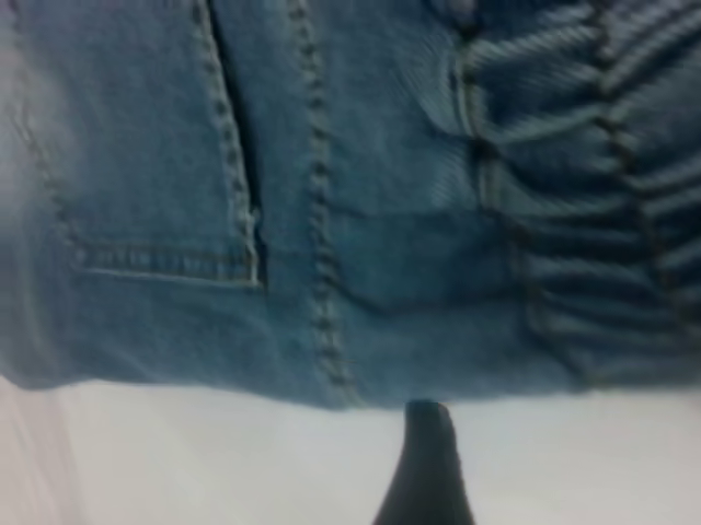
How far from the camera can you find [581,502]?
7.61 inches

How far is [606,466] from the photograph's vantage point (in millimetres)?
184

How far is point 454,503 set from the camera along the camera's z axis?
8.9 cm

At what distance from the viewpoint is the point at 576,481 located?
0.192 meters

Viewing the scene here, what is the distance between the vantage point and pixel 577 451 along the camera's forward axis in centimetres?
18.8

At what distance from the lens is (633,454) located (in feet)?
0.581

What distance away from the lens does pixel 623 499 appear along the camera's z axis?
0.184m

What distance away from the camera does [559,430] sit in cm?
18.9

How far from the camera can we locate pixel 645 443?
17.4cm

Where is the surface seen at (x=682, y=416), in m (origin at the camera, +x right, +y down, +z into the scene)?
(0.082, 0.036, 0.165)
